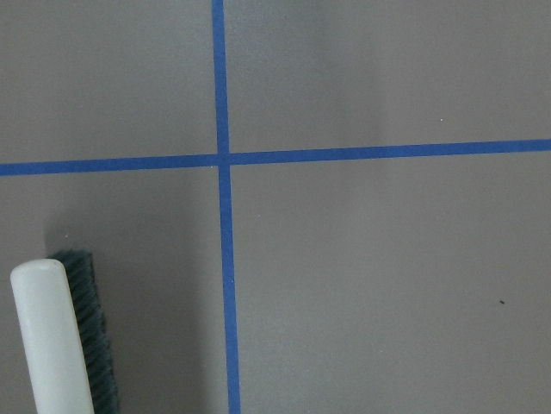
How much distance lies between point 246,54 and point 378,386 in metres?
0.298

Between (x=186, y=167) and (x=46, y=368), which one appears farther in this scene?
(x=186, y=167)

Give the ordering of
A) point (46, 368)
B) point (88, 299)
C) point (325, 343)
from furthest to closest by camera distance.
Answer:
1. point (325, 343)
2. point (88, 299)
3. point (46, 368)

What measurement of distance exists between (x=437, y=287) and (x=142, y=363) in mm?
255

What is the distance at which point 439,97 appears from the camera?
1.092ft

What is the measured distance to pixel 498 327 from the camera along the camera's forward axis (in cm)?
33.7

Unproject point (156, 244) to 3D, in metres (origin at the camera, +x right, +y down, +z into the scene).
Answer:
(-0.100, 0.032, 0.330)

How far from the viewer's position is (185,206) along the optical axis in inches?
12.99

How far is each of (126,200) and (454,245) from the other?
27.6 cm

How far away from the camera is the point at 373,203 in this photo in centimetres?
33.3

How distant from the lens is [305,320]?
33.3 centimetres

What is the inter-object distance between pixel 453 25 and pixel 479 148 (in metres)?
0.105

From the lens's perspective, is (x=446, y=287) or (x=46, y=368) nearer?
(x=46, y=368)

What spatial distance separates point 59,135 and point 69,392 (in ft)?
0.645

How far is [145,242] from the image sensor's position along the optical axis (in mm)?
330

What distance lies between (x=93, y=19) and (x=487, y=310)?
408 millimetres

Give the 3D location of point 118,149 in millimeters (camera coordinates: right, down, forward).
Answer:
(-130, -46, 328)

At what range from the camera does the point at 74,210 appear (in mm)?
328

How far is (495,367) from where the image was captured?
33.7 cm

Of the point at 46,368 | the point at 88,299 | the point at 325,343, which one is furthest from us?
the point at 325,343

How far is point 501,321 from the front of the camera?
1.104ft

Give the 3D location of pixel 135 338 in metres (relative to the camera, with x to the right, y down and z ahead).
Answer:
(-0.117, 0.110, 0.331)
